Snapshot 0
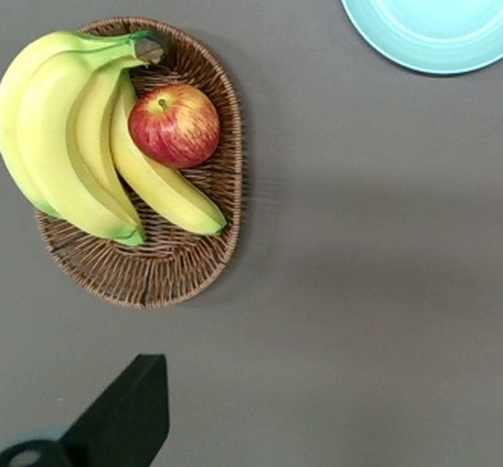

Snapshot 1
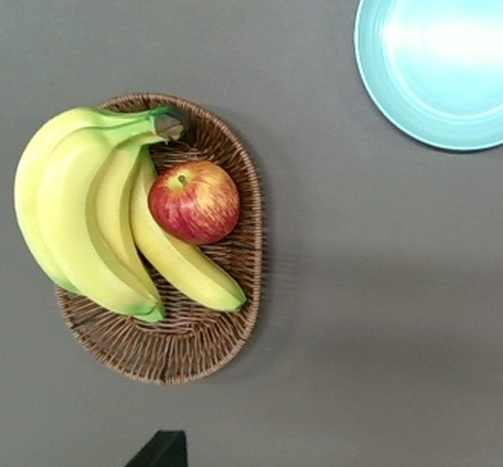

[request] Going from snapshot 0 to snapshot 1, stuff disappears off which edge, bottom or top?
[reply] Bottom.
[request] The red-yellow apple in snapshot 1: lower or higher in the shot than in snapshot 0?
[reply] Lower.
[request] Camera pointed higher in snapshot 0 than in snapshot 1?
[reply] No.
